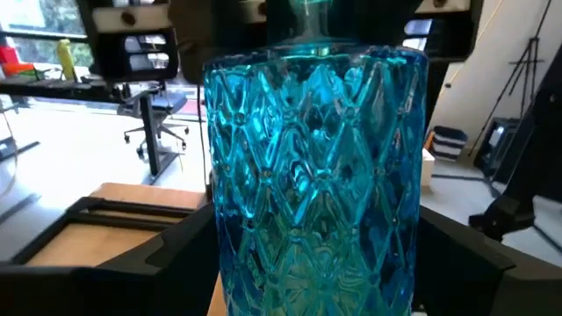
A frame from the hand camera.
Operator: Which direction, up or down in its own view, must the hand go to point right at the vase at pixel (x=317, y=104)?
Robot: Up, as the camera sees it.
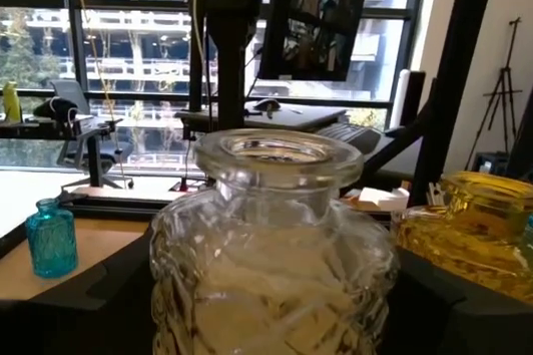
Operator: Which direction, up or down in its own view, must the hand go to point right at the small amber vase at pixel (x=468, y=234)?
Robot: Down, as the camera sees it.
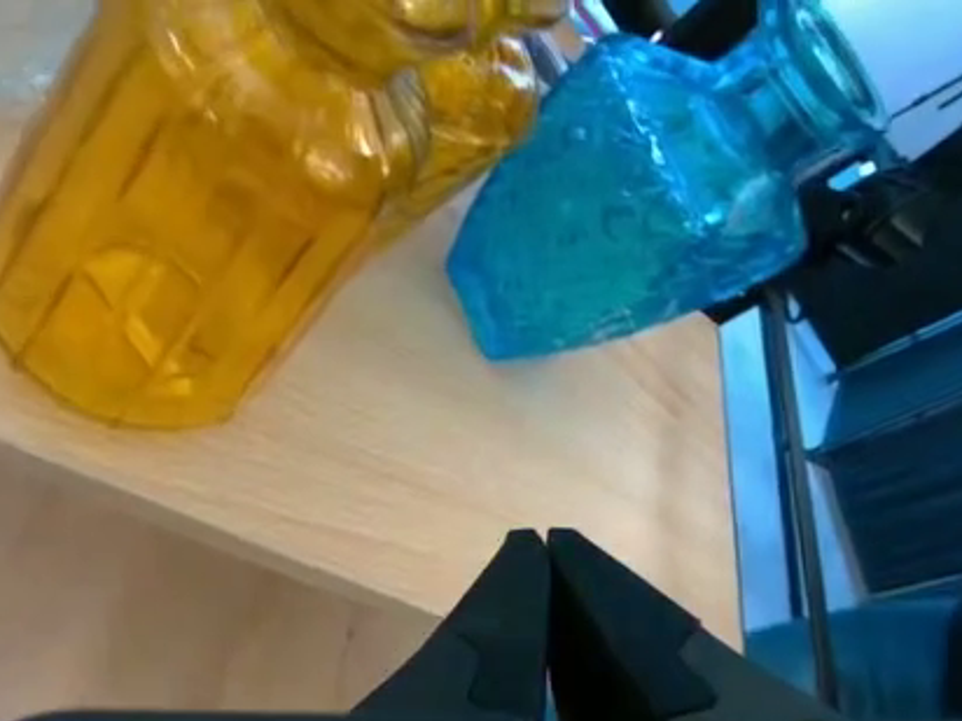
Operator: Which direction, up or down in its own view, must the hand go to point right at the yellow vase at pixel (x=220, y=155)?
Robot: Up, as the camera sees it.
